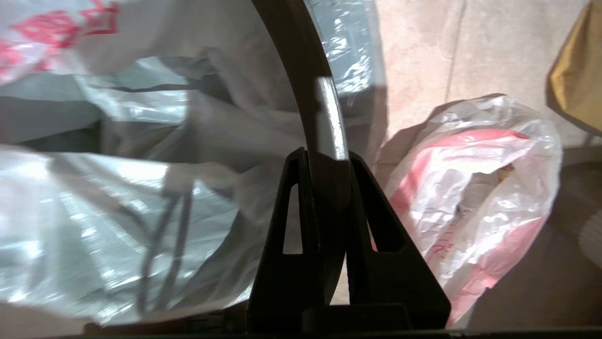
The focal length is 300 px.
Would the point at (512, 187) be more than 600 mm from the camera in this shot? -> no
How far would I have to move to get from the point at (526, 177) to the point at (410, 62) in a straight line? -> Best guess: 211 mm.
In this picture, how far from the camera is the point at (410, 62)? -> 417 mm, roughly.
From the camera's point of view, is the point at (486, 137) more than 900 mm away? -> no
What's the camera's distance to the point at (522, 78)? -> Estimated at 451 mm.
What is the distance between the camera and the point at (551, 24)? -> 419 mm.
